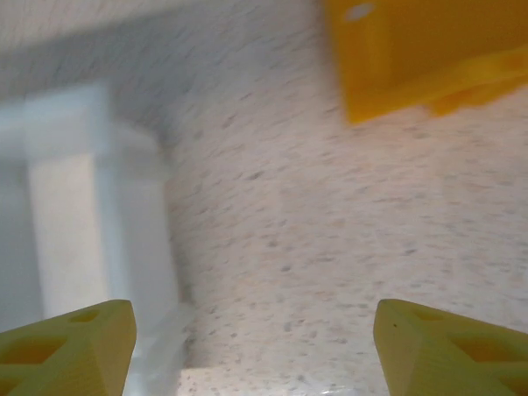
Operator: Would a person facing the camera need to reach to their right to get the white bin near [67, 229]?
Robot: yes
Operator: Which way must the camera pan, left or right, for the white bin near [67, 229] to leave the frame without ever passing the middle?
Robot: right
